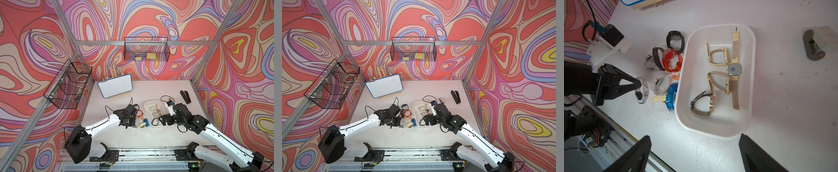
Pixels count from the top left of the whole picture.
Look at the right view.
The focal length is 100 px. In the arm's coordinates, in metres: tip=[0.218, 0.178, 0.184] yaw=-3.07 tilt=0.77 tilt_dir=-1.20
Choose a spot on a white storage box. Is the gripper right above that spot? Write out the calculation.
White storage box: at (694, 71)
Going straight down, the gripper lands at: (714, 124)
Offset right in the picture: about -0.057 m
Offset up in the picture: about 0.143 m
Picture right, in the arm's axes = (cos(yaw), sin(yaw)) = (cos(-3.07), sin(-3.07)) = (-0.997, -0.072)
Picture up, in the arm's axes = (-sin(yaw), cos(yaw)) = (0.072, -0.997)
Move = offset right * picture right + offset up * picture up = -0.057 * (-0.997, -0.072) + 0.143 * (0.072, -0.997) = (0.067, -0.138) m
Target = tip + move = (0.218, 0.178) + (0.067, -0.138) = (0.285, 0.040) m
Length of the move = sqrt(0.067^2 + (-0.138)^2) = 0.153 m
Lined up (within 0.02 m)? 0.153 >= 0.02, so no
